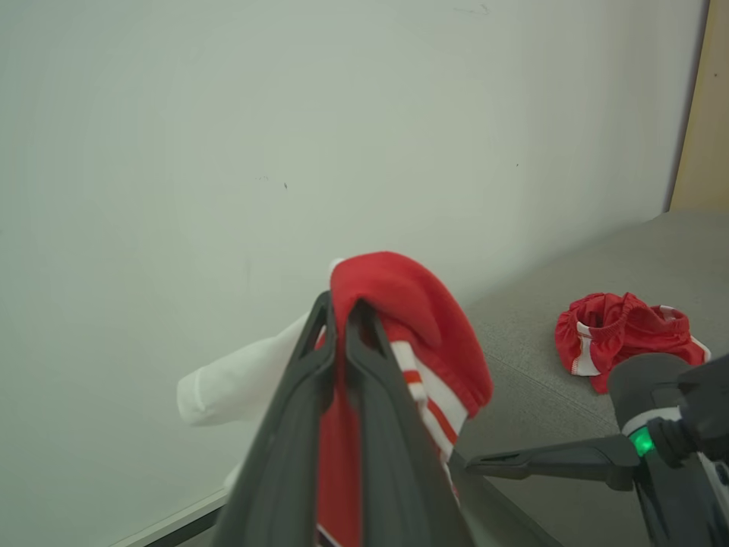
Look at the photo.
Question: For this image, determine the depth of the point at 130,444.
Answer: 52.4 centimeters

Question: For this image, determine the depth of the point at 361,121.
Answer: 60.9 centimeters

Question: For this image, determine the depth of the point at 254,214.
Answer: 54.9 centimeters

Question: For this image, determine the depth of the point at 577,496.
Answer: 47.6 centimeters

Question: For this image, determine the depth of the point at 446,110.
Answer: 69.7 centimeters

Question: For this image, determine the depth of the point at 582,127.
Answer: 93.3 centimeters

